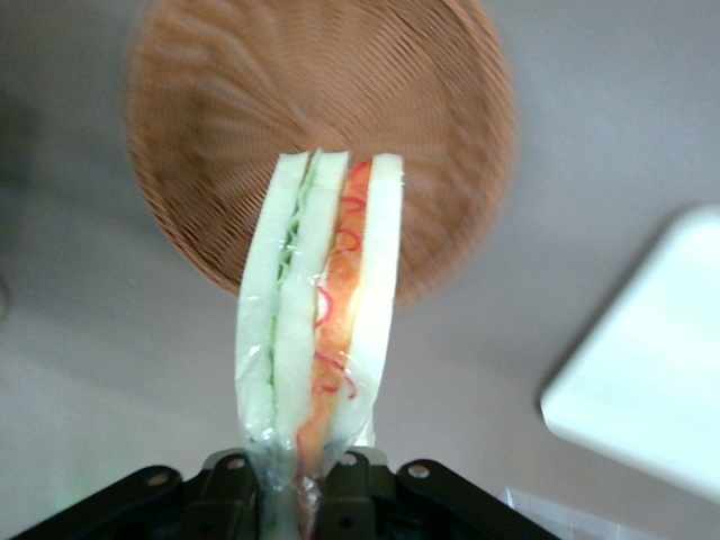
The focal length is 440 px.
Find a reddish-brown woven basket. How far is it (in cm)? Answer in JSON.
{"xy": [241, 81], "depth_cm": 35.1}
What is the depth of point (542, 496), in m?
0.537
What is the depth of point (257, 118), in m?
0.363
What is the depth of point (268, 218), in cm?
13.7
